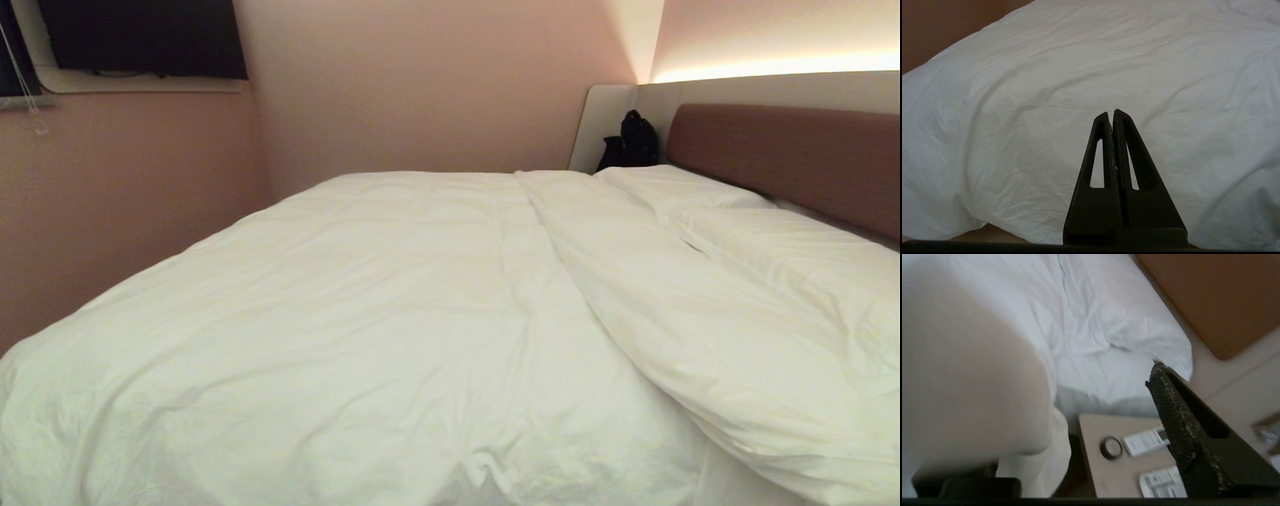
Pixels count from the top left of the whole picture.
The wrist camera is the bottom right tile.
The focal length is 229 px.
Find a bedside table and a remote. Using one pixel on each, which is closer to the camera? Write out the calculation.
Bedside table: at (1123, 471), depth ≈ 53.4 cm
Remote: at (1146, 440), depth ≈ 60.8 cm
Depths: 53.4 < 60.8
Closer: bedside table
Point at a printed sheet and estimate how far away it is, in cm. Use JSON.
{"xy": [1160, 483], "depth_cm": 53.5}
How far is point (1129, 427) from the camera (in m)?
0.634
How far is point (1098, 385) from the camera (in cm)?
62.2
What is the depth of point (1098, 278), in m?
0.735
